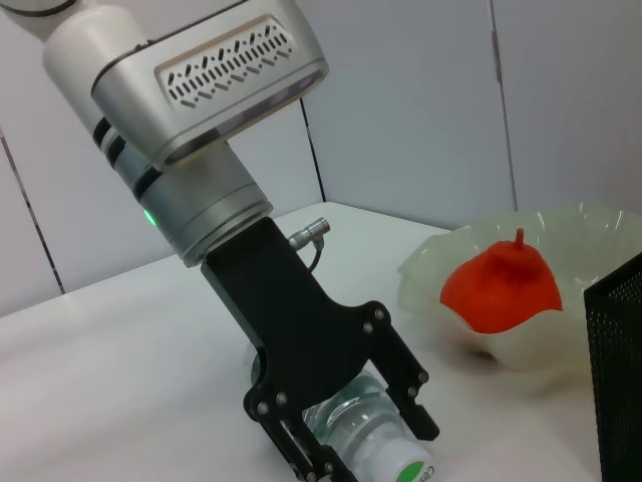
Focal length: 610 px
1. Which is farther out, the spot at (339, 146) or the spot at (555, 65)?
The spot at (339, 146)
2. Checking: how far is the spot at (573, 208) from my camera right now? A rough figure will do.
530 mm
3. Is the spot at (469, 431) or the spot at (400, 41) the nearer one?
The spot at (469, 431)
